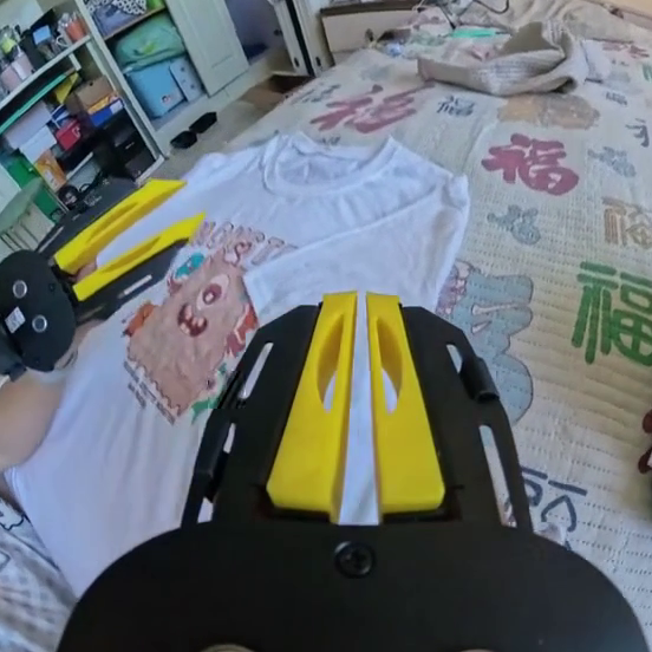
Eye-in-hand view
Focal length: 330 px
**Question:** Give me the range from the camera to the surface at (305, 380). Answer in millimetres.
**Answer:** 84 mm.

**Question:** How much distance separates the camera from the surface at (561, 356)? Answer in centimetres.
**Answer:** 22.3 cm.

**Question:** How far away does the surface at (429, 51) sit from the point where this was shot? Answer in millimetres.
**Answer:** 624 mm.

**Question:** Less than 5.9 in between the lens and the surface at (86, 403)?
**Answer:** No.

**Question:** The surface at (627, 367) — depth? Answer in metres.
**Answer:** 0.199 m.

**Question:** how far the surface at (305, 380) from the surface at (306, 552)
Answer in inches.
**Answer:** 1.7 in.

